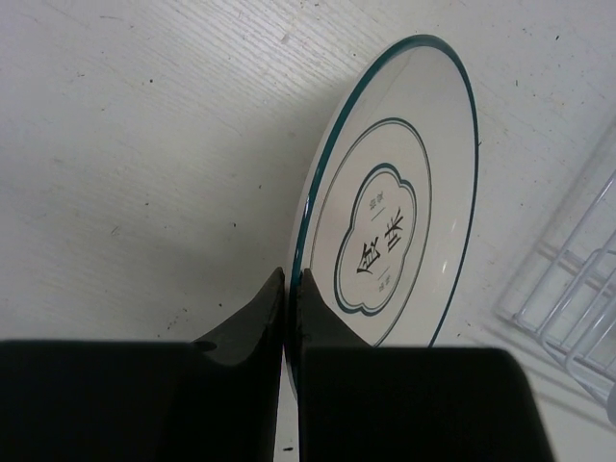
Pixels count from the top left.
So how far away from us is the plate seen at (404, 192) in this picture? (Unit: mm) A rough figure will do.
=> It's 194 mm away.
